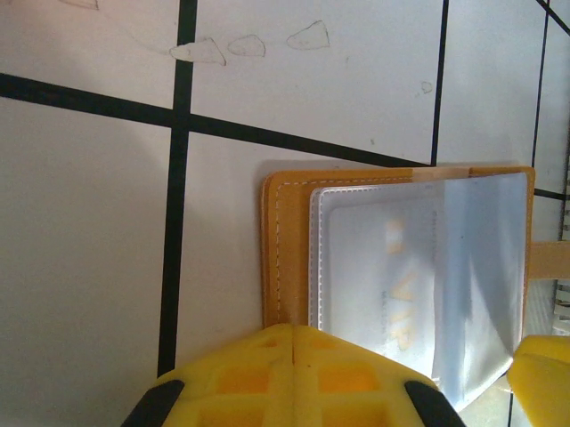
**Please compute the straight-line distance between the holder seen at x=289, y=250 and the sleeve seen at x=392, y=277.
Options: 8.2 cm | 3.8 cm | 17.6 cm**
3.8 cm

**Tell me: the spot at pixel x=536, y=329 or the sleeve seen at x=392, y=277, which is nearer the camera?
Options: the sleeve seen at x=392, y=277 | the spot at pixel x=536, y=329**
the sleeve seen at x=392, y=277

**Any idea how far the spot at pixel x=336, y=244 is from the spot at pixel x=536, y=329?
Options: 38.7 cm | 27.4 cm | 19.4 cm | 54.7 cm**
19.4 cm

**Which is closer: the holder seen at x=289, y=250, the spot at pixel x=382, y=98?
Options: the holder seen at x=289, y=250 | the spot at pixel x=382, y=98**
the holder seen at x=289, y=250

**I need to know which is nearer the camera, the spot at pixel x=160, y=282 or the spot at pixel x=419, y=75.
Options: the spot at pixel x=419, y=75 | the spot at pixel x=160, y=282**
the spot at pixel x=160, y=282

**is the spot at pixel x=413, y=294 closer than 20 cm to the camera
Options: Yes | No**
Yes

**Looking at this photo, what's the depth of the spot at pixel x=336, y=244?
Options: 4.1 cm | 9.5 cm | 14.4 cm | 6.2 cm**
9.5 cm

